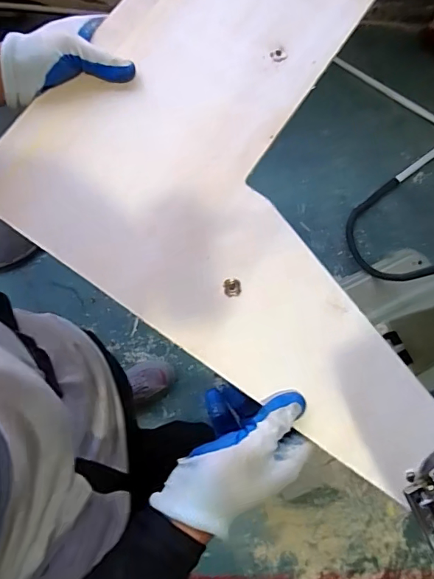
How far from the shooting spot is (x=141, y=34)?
44.9 cm

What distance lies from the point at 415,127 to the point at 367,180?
0.880 ft

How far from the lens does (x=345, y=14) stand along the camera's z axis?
0.439 m

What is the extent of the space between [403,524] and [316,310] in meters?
1.199

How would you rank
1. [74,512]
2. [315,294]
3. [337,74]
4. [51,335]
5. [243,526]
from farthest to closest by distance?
[337,74], [243,526], [51,335], [74,512], [315,294]

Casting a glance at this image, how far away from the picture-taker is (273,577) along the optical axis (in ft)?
4.271

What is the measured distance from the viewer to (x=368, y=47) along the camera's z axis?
165.7 cm

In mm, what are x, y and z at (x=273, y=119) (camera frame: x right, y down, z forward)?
(58, -173, 431)

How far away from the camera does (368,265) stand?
1.426 meters

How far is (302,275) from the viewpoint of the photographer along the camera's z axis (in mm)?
418

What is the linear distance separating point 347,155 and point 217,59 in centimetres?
122.9

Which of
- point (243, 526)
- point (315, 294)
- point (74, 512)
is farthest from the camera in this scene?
point (243, 526)

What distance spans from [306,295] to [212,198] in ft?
0.420

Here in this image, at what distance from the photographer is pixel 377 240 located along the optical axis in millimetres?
1484

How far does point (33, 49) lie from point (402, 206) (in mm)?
1368

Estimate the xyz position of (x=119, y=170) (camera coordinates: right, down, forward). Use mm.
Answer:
(-96, -121, 440)

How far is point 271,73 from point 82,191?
0.226 metres

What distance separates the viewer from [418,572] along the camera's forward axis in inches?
51.94

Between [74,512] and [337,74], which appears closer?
[74,512]

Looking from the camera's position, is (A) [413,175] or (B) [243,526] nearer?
(B) [243,526]

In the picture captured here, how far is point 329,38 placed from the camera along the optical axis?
1.427 ft

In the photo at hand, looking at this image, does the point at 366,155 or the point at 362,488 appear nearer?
the point at 362,488

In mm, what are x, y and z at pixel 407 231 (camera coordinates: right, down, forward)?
(659, -210, 1498)
